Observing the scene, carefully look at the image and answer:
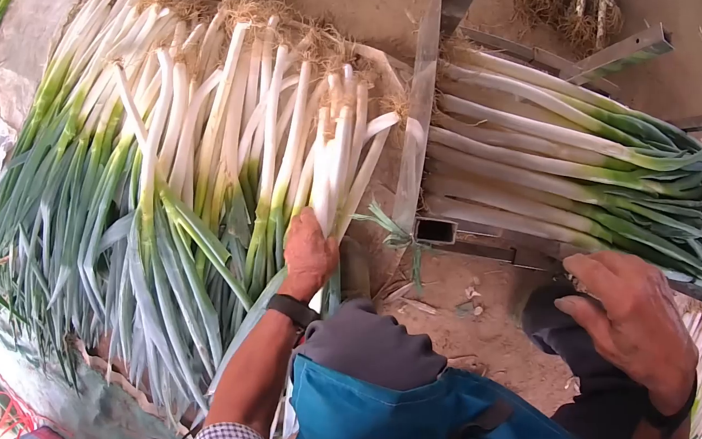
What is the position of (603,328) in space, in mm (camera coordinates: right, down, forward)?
(203, 85, 198)

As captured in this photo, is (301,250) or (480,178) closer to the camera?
(480,178)

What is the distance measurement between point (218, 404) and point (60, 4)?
1205mm

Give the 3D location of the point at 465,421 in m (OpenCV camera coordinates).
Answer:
(0.148, 0.252, 0.345)

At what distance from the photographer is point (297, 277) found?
18.34 inches

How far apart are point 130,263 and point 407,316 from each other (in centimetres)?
54.9

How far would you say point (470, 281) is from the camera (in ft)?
2.19

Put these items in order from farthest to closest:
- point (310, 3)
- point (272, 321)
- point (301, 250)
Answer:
point (310, 3)
point (301, 250)
point (272, 321)

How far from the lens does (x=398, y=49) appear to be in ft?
2.07

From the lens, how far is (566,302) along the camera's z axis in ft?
0.77

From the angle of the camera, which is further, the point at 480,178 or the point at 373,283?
the point at 373,283

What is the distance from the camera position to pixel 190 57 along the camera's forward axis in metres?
0.53

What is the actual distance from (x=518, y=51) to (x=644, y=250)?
0.38m

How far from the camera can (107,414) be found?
0.69 metres

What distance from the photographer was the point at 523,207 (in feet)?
1.44

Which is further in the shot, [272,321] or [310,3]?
[310,3]

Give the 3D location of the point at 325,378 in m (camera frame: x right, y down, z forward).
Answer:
(-0.016, 0.108, 0.208)

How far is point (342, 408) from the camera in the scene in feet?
0.67

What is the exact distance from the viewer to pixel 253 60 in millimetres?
580

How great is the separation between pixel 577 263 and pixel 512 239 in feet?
1.44

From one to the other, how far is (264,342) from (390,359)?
0.677ft

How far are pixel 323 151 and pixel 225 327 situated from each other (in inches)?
16.24

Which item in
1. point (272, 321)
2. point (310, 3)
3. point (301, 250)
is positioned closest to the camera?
point (272, 321)
